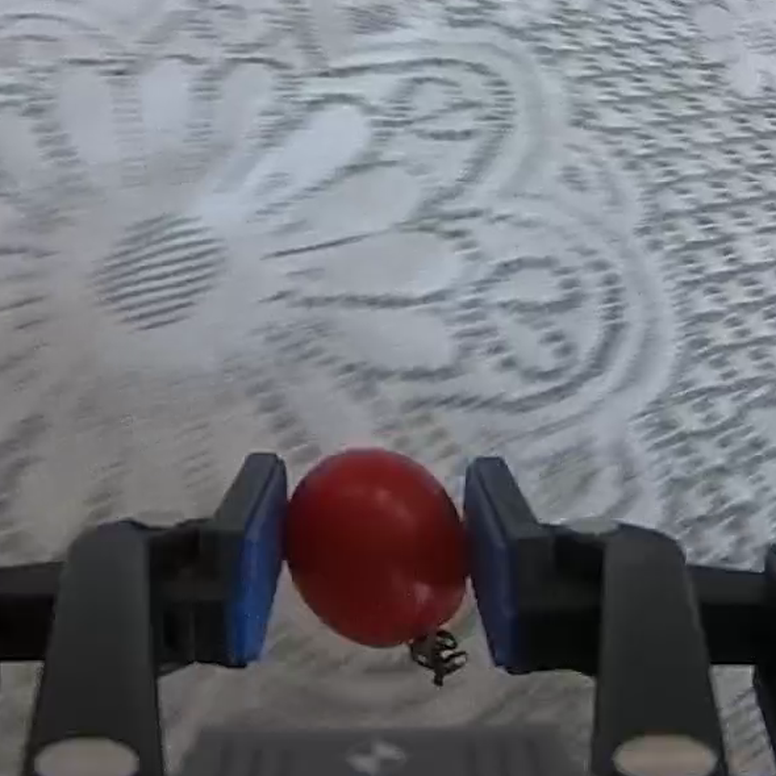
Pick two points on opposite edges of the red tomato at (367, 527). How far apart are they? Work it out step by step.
True span ≈ 3.0 cm
Endpoints: (335, 454), (416, 638)
Span in the image = sqrt((416 - 335)^2 + (638 - 454)^2) = 201 px
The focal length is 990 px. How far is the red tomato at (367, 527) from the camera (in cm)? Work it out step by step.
Distance = focal length * true span / span in the image = 990 * 3.0 / 201 = 14.8 cm
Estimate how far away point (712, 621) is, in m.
0.087
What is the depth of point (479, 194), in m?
0.268
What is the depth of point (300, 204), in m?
0.262
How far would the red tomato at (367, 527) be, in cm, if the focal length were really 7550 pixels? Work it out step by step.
Distance = focal length * true span / span in the image = 7550 * 3.0 / 201 = 112.7 cm
